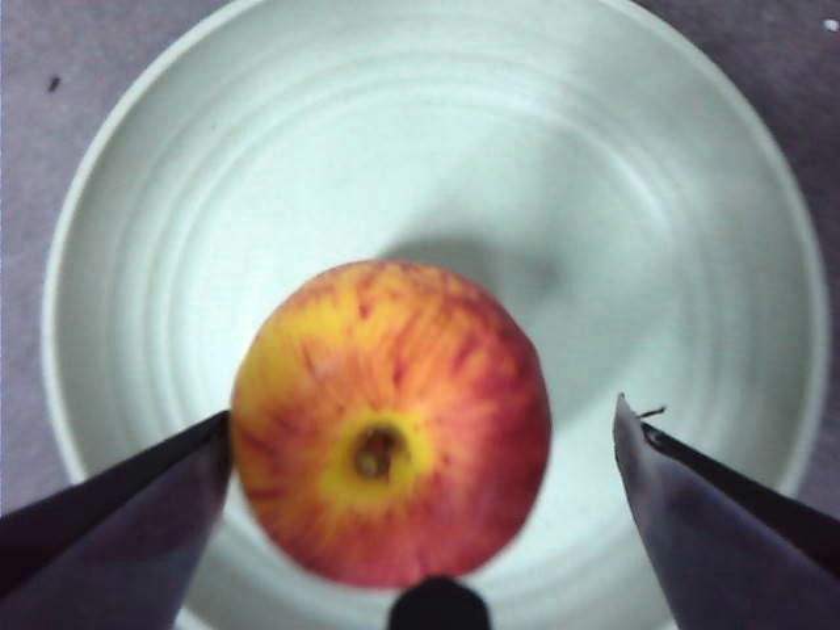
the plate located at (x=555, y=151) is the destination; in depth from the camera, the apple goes farther
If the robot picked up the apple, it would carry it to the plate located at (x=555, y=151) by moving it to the right in the frame.
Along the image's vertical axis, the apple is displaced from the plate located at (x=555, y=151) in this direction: down.
